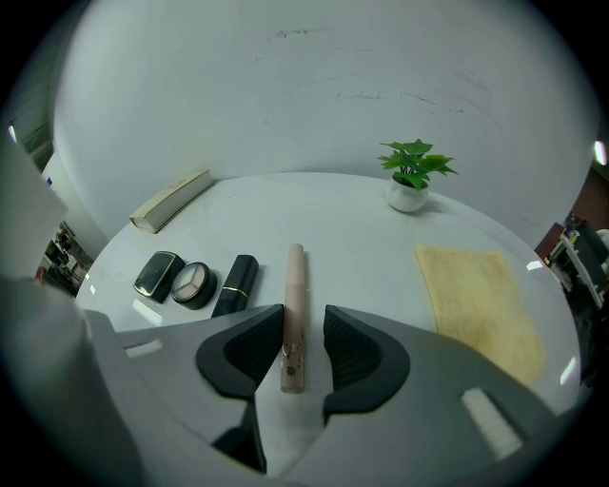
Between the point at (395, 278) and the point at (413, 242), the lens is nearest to the point at (395, 278).
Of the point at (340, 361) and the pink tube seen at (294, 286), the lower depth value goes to the point at (340, 361).
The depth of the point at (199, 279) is 12 cm.
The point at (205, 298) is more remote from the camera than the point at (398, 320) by 2 cm.
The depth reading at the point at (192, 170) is 36 cm.
